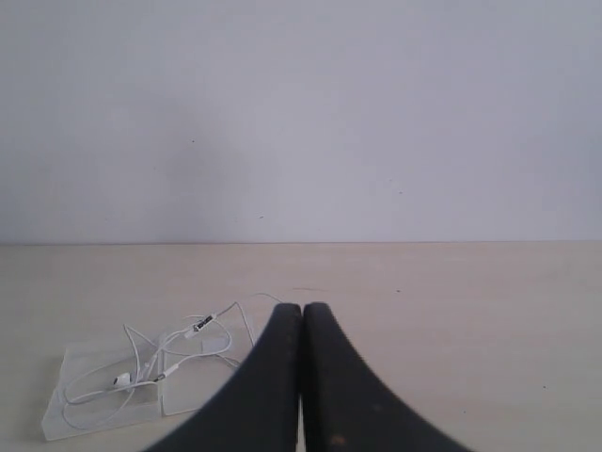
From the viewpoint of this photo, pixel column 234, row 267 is 65.0 cm away.
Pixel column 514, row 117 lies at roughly 61.7 cm from the camera.
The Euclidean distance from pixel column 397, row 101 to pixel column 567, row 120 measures 22.2 cm.
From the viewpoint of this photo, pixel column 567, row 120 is 61.3 cm away.
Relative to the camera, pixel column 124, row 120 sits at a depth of 67.0 cm.
